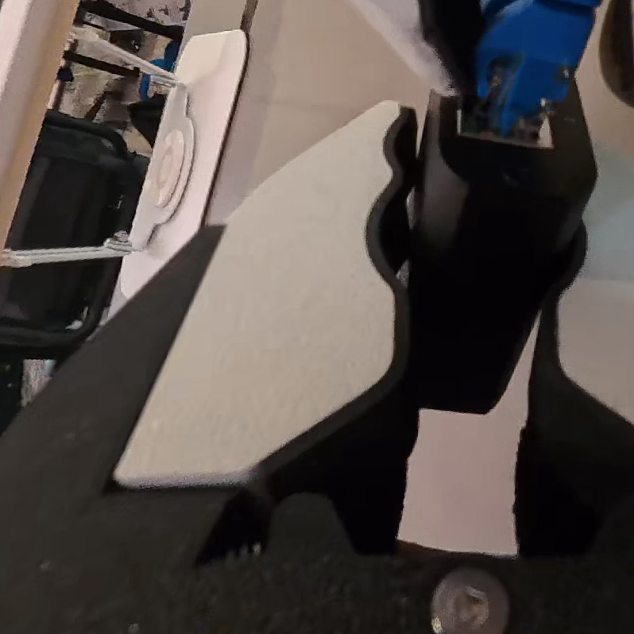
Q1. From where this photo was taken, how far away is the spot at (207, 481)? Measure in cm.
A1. 7.2

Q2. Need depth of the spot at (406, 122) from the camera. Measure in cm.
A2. 11.5

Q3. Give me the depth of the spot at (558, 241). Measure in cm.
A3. 8.1

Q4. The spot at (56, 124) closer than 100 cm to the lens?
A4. Nope.

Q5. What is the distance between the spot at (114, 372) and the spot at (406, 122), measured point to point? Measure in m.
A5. 0.064

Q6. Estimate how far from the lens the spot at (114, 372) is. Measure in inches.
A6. 3.3

